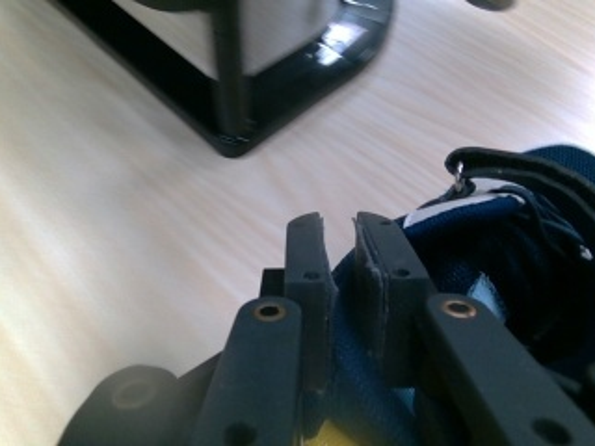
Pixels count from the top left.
Question: Next: pixel column 125, row 318 or pixel column 285, row 65, which is closer to the camera? Use a full sentence.
Answer: Between pixel column 125, row 318 and pixel column 285, row 65, the one that comes first in depth is pixel column 125, row 318.

Question: need distance pixel column 114, row 97 to pixel column 21, row 99
Use a full sentence.
Answer: The vector from pixel column 114, row 97 to pixel column 21, row 99 has a length of 5.4 cm.

Question: i need the depth for pixel column 123, row 352
Use a full sentence.
Answer: Pixel column 123, row 352 appears at a camera distance of 17.4 cm.

Question: If I drew a straight line from pixel column 207, row 212 to pixel column 125, row 318, how long would it be? Use a full sentence.
Answer: A string stretched from pixel column 207, row 212 to pixel column 125, row 318 would measure 6.4 cm.

Question: how far is pixel column 553, row 82 from pixel column 123, row 352 in real life
Use a full sentence.
Answer: The straight-line distance between pixel column 123, row 352 and pixel column 553, row 82 is 31.5 cm.

Question: pixel column 553, row 82 or pixel column 21, row 99 nearer to camera
Use a full sentence.
Answer: Of pixel column 553, row 82 and pixel column 21, row 99, nearest the camera position is pixel column 21, row 99.

Question: How far is pixel column 114, row 97 from me, looking through this camera? Use a full sentence.
Answer: Pixel column 114, row 97 appears at a camera distance of 24.7 cm.

